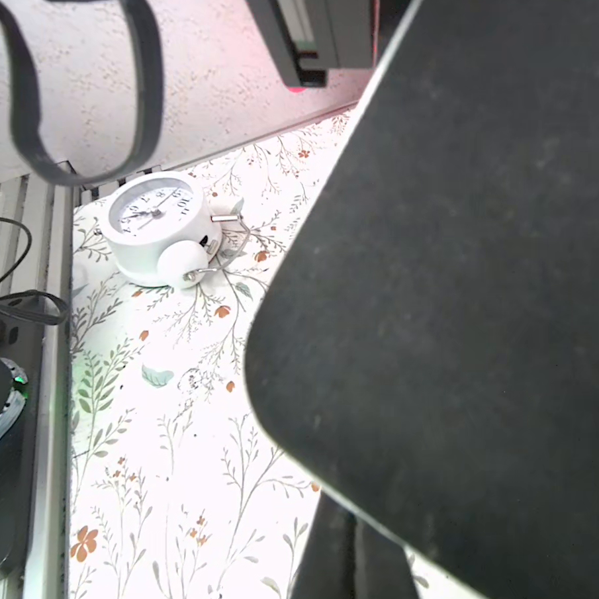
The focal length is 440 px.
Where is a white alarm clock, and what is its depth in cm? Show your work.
Position in the image: (157, 221)
Edges: (115, 192), (212, 270)
Span in pixels = √((212 − 115)² + (270 − 192)²) = 124 px
Actual span ≈ 10.5 cm
Depth = focal length × actual span / span in pixels = 440 × 10.5 / 124 = 37.3 cm
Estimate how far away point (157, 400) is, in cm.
28.8
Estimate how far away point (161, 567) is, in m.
0.221
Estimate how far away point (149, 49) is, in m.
0.089
